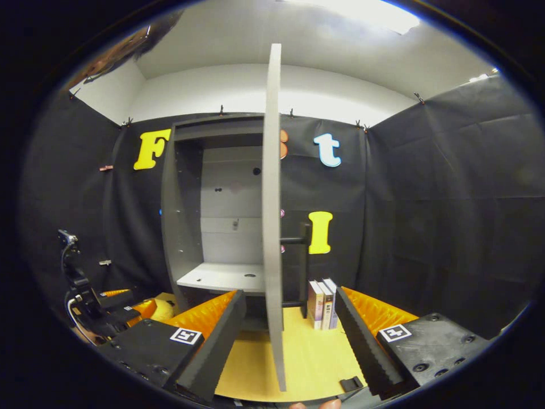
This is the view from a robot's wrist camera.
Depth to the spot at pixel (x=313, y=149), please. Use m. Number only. 1.186
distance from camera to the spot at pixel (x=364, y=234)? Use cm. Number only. 113.5
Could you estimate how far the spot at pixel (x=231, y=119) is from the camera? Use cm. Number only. 53.5
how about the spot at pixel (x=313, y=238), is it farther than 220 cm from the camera Nope
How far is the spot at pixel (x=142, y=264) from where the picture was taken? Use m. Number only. 0.877
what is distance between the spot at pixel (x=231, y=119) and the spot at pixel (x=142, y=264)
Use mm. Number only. 1061
